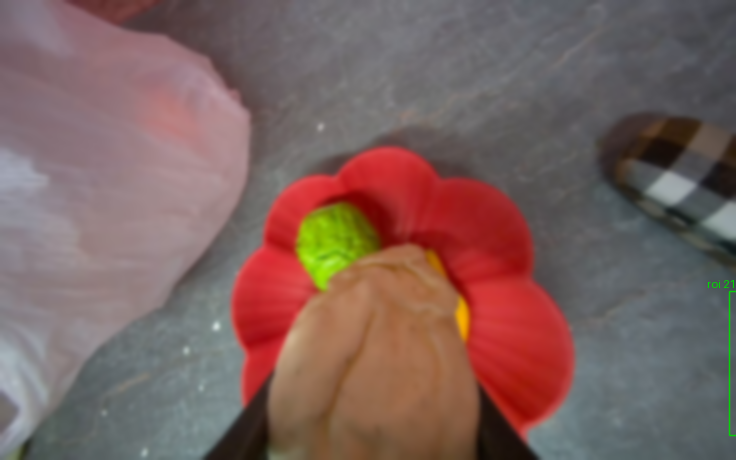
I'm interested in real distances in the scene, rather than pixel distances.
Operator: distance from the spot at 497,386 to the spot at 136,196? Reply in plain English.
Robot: roughly 29.6 cm
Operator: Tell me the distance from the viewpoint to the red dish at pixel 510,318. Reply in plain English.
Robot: Looks like 18.9 cm.
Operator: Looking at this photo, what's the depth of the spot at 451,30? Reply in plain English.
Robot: Roughly 26.6 cm.
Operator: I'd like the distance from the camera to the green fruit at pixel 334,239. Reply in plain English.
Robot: Its depth is about 19.5 cm.
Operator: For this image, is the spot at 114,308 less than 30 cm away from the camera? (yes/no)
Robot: yes
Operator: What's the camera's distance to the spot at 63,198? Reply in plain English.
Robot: Looks like 15.7 cm.
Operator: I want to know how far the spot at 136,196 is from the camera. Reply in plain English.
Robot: Maybe 19.3 cm.
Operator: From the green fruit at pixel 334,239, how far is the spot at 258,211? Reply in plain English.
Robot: 14.7 cm
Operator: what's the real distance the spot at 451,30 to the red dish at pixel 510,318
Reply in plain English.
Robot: 26.3 cm or so.
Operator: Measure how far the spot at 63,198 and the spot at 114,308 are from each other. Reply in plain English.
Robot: Somewhere around 9.0 cm.
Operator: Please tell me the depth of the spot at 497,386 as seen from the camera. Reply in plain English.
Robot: 18.6 cm or so.
